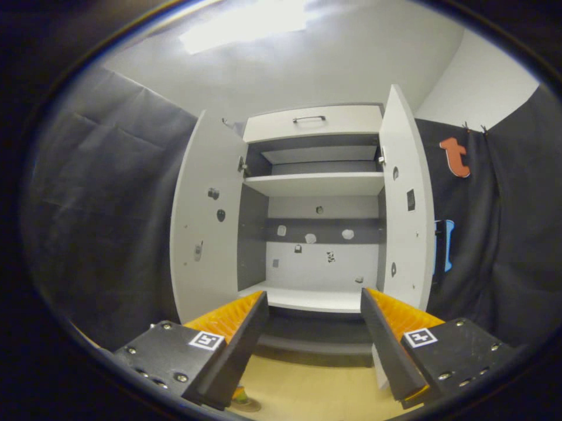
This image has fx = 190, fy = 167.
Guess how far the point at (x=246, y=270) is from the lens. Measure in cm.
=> 65.9
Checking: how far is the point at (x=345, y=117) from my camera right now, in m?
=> 0.559
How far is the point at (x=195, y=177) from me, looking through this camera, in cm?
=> 40.0
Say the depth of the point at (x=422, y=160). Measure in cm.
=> 22.3
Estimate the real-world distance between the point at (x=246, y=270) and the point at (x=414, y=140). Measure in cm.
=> 67.2
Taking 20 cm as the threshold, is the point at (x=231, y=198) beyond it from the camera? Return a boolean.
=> true
